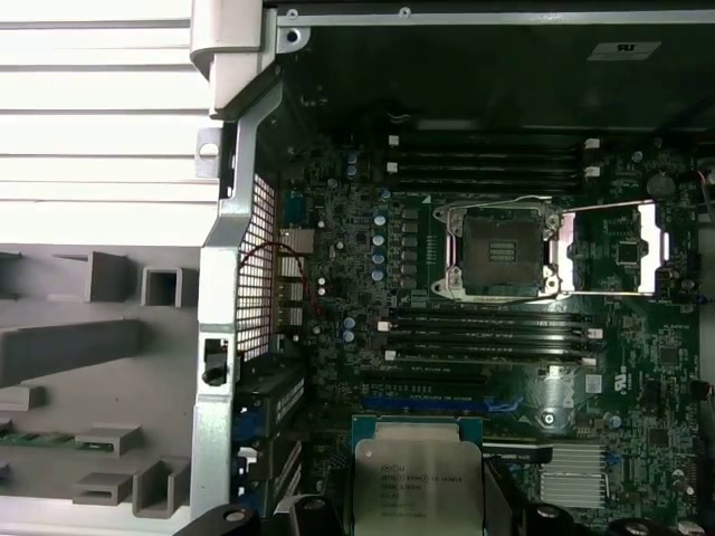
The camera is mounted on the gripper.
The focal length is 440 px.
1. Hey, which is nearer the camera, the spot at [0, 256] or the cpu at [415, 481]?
The cpu at [415, 481] is in front.
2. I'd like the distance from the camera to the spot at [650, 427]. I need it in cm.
The spot at [650, 427] sits about 31.2 centimeters away.
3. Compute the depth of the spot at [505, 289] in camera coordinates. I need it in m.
Somewhere near 0.323 meters.
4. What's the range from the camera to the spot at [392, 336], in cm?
32.3 centimeters or so.
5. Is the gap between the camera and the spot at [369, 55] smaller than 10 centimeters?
no
